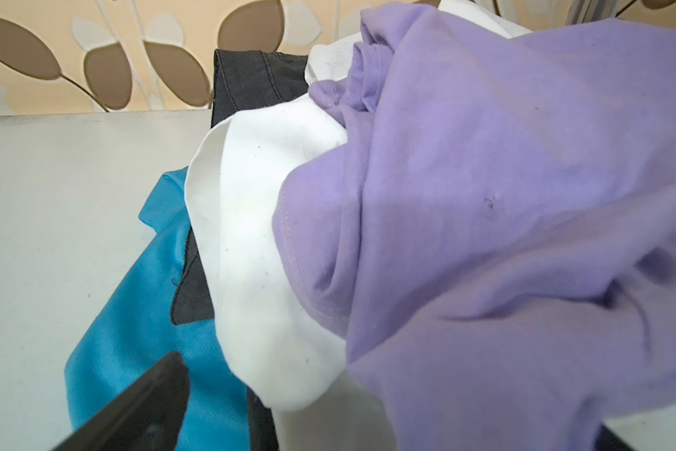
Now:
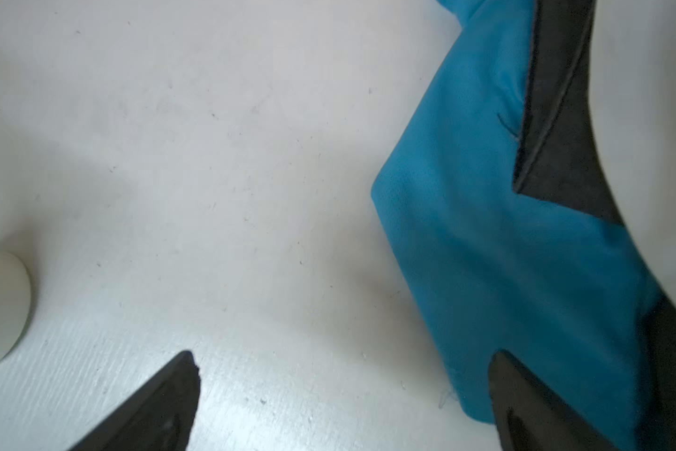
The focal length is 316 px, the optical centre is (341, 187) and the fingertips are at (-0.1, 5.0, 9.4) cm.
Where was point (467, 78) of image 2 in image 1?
[153, 263]
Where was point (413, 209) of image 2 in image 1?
[92, 369]
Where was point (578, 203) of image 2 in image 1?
[200, 311]
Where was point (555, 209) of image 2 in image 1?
[205, 325]
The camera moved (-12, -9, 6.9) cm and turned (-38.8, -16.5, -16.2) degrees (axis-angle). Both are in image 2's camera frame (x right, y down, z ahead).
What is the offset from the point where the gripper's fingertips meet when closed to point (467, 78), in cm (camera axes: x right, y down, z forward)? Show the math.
Same point in image 1: (153, 263)
Lens distortion: small
Corrected for the turn = (153, 263) rotated by (38.8, 16.5, 16.2) degrees = (266, -2)
Shift in x = 266 - 467 = -201 px
Pixels from centre = 266 - 341 = -75 px
Depth = (focal length * move right - pixels from centre * move ahead) / shift = (316 * (-12) - (-75) * 6.9) / (-201) = (-3792 - (-517.5)) / (-201) = -3274.5 / (-201) = 16.3 cm
Right of the camera ~ 6.4 cm
Down from the camera ~ -5.3 cm
Offset = (right, down, depth) - fingertips = (6.4, -5.3, 16.3) - (-0.1, 5.0, 9.4) = (6.5, -10.3, 6.9) cm
Between the fingers? no
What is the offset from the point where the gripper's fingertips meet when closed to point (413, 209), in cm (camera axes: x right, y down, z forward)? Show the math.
Same point in image 1: (92, 369)
Lens distortion: small
Corrected for the turn = (92, 369) rotated by (38.8, 16.5, 16.2) degrees = (222, 82)
Shift in x = 222 - 413 = -191 px
Pixels from centre = 222 - 341 = -119 px
Depth = (focal length * move right - pixels from centre * move ahead) / shift = (316 * (-12) - (-119) * 6.9) / (-191) = (-3792 - (-821.1)) / (-191) = -2970.9 / (-191) = 15.6 cm
Right of the camera = (x - centre x) * depth / focal length = (413 - 341) * 15.6 / 316 = 3.6 cm
Down from the camera = (y - centre y) * depth / focal length = (209 - 187) * 15.6 / 316 = 1.1 cm
Offset = (right, down, depth) - fingertips = (3.6, 1.1, 15.6) - (-0.1, 5.0, 9.4) = (3.7, -3.9, 6.2) cm
Between the fingers? no
